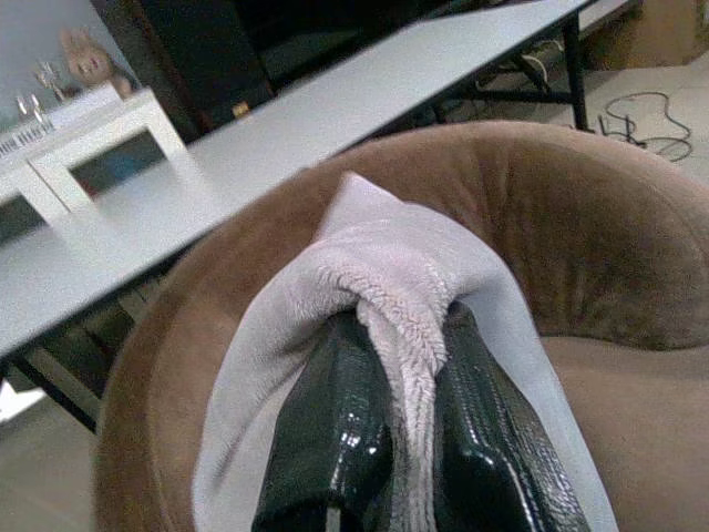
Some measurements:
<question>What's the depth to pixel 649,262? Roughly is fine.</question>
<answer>About 60 cm.</answer>
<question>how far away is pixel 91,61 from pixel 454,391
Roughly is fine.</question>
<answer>About 149 cm.</answer>
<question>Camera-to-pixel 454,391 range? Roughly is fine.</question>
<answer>About 6 cm.</answer>
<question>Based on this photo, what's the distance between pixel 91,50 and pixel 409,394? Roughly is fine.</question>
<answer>About 151 cm.</answer>
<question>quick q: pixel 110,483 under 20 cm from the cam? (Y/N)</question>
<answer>N.</answer>
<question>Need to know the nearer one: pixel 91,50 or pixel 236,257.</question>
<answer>Pixel 236,257.</answer>
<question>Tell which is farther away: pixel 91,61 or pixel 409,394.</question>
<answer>Pixel 91,61.</answer>
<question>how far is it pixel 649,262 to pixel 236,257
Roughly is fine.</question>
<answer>About 56 cm.</answer>
